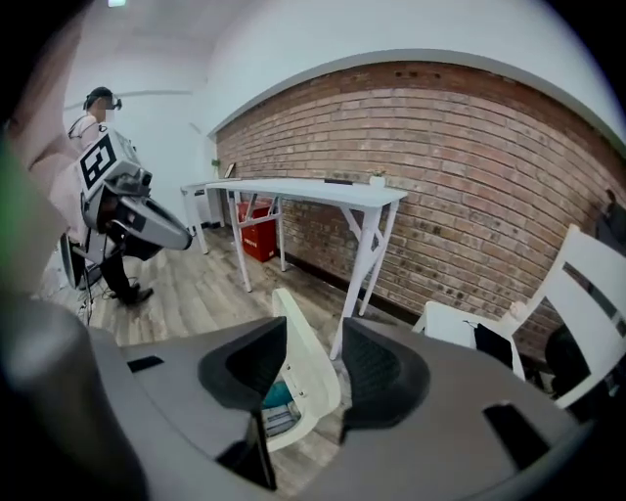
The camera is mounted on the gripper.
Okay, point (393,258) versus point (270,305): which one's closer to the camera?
Point (393,258)
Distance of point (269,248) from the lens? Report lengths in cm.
134.8 cm
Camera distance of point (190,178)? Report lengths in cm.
160.2 cm
